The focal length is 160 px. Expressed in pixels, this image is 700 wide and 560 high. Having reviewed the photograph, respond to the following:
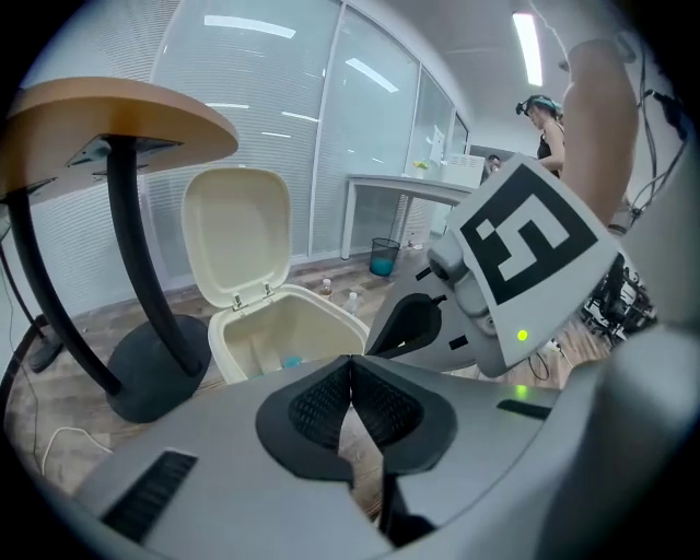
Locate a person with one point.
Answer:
[544, 120]

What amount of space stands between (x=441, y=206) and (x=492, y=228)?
294.3cm

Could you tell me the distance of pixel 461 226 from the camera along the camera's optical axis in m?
0.087

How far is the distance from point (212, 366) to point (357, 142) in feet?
5.736

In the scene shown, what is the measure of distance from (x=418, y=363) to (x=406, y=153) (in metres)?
2.123

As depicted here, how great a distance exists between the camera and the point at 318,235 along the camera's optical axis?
4.591ft

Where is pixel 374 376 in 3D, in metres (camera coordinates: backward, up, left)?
(-0.080, -0.052, -0.013)

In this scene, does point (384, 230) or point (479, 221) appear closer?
point (479, 221)

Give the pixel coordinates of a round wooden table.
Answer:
[109, 115]

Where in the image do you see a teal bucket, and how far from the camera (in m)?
(383, 258), 1.391 m

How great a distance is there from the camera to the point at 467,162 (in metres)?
0.852

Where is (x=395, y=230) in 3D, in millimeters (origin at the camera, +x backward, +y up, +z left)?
(-1991, 623, -557)

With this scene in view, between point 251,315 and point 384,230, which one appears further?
point 384,230

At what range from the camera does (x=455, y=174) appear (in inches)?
37.18

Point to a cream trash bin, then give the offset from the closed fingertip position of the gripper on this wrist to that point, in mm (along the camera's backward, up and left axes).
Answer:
(287, 324), offset (-291, -61, 172)

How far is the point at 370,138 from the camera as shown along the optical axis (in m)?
1.202

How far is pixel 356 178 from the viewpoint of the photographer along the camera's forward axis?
1222 mm

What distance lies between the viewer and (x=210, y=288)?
0.777 feet

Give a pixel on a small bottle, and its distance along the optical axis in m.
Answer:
(351, 296), 0.798 m

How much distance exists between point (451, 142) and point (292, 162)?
2615 mm

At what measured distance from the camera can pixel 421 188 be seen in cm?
85.8

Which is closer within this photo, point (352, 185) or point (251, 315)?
point (251, 315)
